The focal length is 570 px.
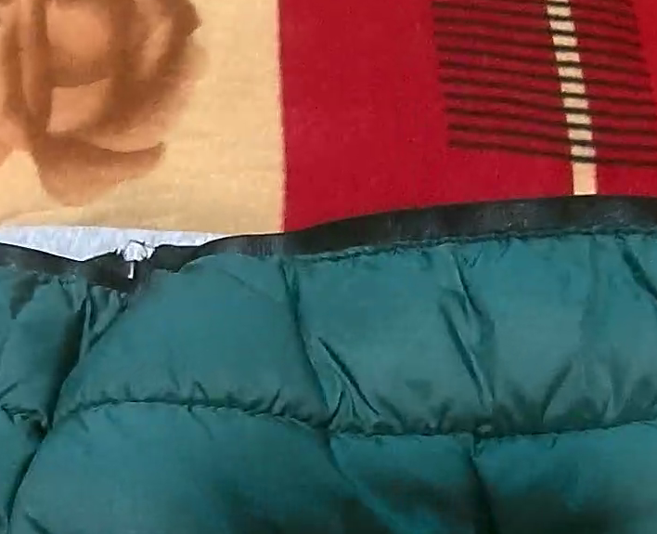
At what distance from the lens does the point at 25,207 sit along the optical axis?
0.268 metres

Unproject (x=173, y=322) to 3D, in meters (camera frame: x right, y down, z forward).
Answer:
(-0.036, 0.012, 0.132)

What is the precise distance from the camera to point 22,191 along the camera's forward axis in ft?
0.881

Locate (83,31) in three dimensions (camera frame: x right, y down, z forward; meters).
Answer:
(-0.120, -0.134, 0.270)

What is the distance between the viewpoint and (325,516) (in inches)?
4.03

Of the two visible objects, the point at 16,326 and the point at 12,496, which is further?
the point at 16,326

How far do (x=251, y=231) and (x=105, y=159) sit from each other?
82 mm

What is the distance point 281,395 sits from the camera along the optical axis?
11.9 cm

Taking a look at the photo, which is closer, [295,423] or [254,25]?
[295,423]

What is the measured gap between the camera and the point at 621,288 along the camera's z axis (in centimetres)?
12.8

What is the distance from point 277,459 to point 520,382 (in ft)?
0.182

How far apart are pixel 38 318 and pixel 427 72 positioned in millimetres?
204

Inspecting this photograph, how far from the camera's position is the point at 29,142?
0.269m

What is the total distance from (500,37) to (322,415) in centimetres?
22.5

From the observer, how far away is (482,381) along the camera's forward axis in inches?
4.79

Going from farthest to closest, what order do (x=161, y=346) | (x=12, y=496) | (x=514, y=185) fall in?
(x=514, y=185) > (x=161, y=346) > (x=12, y=496)

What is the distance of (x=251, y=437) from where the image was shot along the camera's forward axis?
0.110 metres

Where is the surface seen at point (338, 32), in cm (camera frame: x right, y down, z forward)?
(0.7, -11.6, 26.5)

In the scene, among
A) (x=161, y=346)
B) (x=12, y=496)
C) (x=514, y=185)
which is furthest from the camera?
(x=514, y=185)

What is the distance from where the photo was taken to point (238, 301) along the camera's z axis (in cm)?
13.6

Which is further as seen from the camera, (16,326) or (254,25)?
(254,25)

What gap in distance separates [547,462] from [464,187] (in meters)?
0.169
